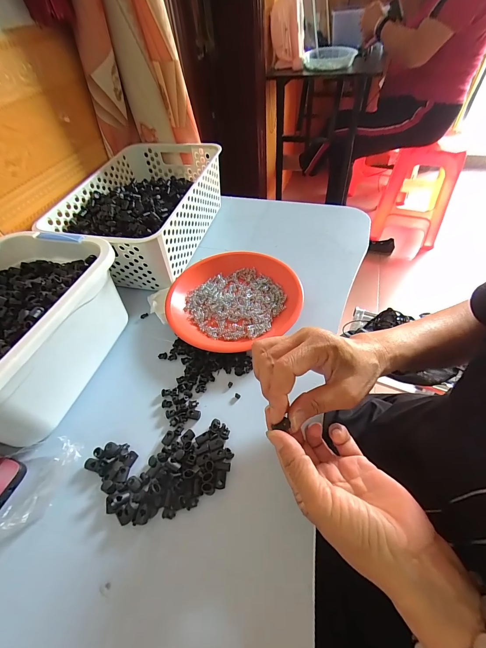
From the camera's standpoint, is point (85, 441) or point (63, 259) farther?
point (63, 259)

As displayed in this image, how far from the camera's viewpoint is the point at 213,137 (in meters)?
1.633

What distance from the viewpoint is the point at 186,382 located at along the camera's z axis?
348 millimetres

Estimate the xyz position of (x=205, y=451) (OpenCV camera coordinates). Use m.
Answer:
(-0.039, 0.132, 0.292)

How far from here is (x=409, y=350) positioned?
0.289m

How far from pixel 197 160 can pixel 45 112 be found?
0.246 metres

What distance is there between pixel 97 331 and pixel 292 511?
30.3 cm

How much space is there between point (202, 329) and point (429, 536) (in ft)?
1.026

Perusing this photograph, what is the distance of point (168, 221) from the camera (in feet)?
1.289

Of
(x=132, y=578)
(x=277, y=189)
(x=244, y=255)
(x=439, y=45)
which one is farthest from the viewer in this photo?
(x=277, y=189)

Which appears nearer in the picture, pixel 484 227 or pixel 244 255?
pixel 244 255

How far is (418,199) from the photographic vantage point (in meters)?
1.554

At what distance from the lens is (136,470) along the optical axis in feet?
0.943

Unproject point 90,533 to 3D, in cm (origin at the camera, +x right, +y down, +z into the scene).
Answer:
(-13.9, 19.1, 25.6)

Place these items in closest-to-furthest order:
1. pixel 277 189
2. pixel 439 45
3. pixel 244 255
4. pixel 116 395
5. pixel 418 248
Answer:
pixel 116 395
pixel 244 255
pixel 439 45
pixel 418 248
pixel 277 189

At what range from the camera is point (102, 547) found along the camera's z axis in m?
0.248

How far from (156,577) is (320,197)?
2.049 meters

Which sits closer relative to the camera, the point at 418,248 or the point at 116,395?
the point at 116,395

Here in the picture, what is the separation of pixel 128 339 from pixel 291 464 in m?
0.293

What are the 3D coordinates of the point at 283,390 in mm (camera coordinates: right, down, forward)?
(33, 53, 225)

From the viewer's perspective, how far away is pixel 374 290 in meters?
1.502

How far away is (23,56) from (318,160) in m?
1.403

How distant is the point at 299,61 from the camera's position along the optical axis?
1.170 meters
